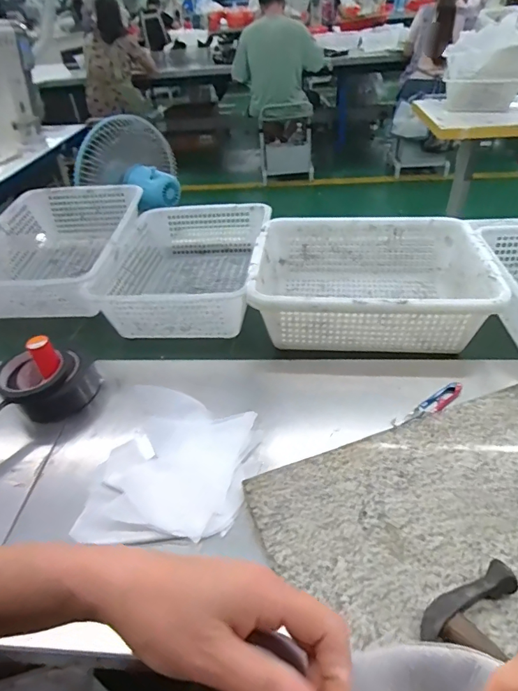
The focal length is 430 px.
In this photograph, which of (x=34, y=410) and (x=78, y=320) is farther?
(x=78, y=320)

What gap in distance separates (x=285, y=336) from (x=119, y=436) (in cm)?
30.5

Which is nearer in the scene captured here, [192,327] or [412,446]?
[412,446]

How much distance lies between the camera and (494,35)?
5.992ft

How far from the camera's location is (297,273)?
929mm

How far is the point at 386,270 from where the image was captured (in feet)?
2.911

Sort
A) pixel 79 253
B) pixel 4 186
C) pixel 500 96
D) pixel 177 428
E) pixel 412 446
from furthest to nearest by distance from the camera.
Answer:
pixel 500 96, pixel 4 186, pixel 79 253, pixel 177 428, pixel 412 446

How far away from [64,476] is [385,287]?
665 mm

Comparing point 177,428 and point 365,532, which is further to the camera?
point 177,428

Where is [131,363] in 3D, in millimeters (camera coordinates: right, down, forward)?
(-216, 31, 724)

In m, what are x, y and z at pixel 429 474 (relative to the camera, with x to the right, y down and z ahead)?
(0.197, 0.149, 0.497)

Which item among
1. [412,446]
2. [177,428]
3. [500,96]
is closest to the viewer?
[412,446]

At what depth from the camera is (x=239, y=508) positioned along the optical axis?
0.502 metres

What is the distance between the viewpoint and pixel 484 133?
64.55 inches

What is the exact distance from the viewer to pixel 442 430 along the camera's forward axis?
21.29 inches

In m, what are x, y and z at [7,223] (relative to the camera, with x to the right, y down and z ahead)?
(-0.586, -0.285, 1.003)

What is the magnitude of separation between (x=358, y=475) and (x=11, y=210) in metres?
0.982

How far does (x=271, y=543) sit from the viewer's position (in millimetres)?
453

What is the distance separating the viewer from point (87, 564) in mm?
219

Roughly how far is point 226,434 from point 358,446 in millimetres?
175

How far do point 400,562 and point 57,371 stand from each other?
0.516m

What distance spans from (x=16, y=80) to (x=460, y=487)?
219.0cm

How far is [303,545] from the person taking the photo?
44.8 cm
